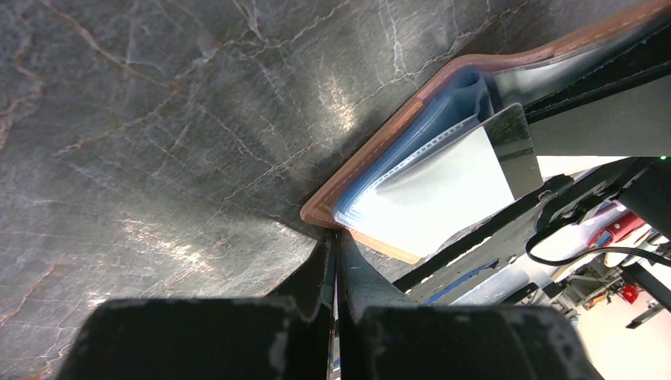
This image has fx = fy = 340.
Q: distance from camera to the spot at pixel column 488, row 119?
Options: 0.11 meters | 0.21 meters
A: 0.11 meters
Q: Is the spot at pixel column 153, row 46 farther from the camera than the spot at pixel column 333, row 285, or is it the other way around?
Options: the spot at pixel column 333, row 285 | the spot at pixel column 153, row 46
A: the spot at pixel column 333, row 285
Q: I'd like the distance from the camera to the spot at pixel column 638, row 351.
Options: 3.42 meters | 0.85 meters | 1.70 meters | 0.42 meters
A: 3.42 meters
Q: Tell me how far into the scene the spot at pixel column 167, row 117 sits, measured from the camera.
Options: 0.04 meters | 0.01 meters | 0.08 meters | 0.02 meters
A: 0.08 meters
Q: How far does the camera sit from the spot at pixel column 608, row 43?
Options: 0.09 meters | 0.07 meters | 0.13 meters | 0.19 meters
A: 0.09 meters
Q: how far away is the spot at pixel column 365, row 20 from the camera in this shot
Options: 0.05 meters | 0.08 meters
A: 0.08 meters
